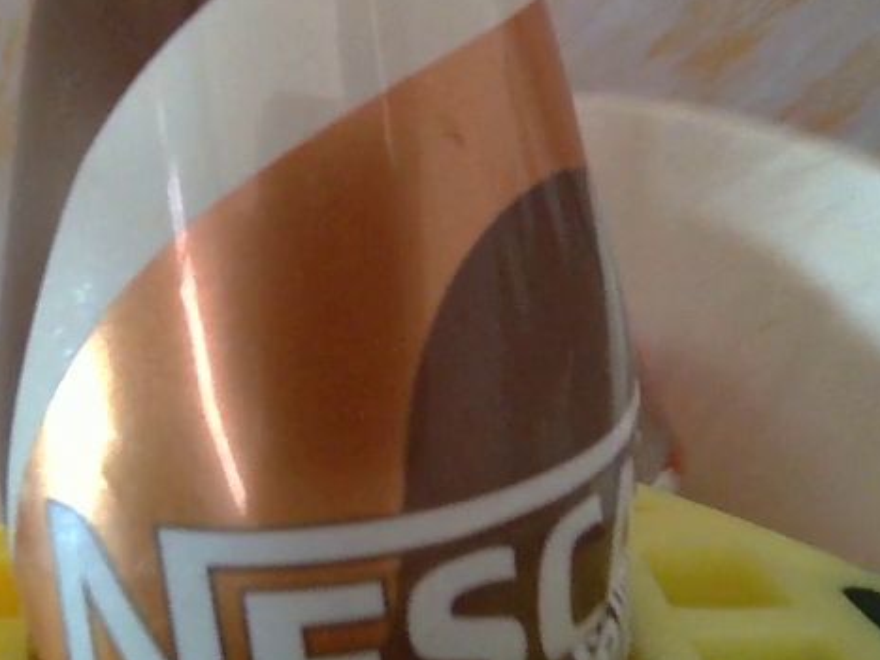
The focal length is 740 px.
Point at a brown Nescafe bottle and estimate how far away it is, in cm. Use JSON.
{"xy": [317, 398], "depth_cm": 5.3}
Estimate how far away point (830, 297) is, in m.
0.19
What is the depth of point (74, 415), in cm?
5.6
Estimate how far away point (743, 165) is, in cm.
18.7
